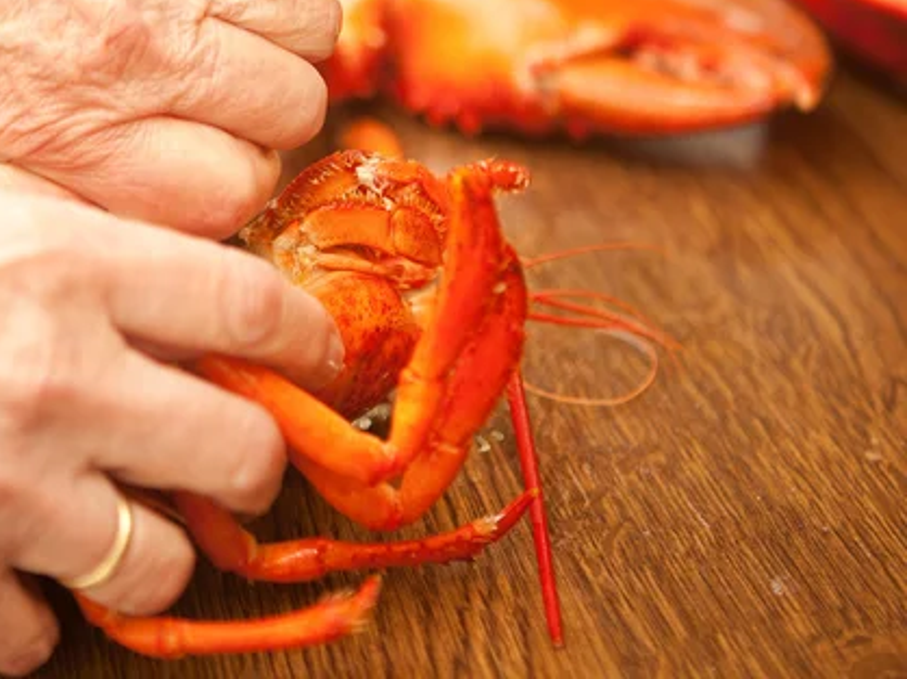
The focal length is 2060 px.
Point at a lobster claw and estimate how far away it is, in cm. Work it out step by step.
Location: (593, 44)
Endpoints: (385, 27), (827, 61)
Apparent span = sqrt((827 - 385)^2 + (61 - 27)^2) = 443 px
Actual span ≈ 10.5 cm
Depth = focal length * actual span / apparent span = 2060 * 10.5 / 443 = 48.8 cm
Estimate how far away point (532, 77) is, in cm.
48.3
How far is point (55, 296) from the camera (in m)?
0.312
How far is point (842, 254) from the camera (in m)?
0.449
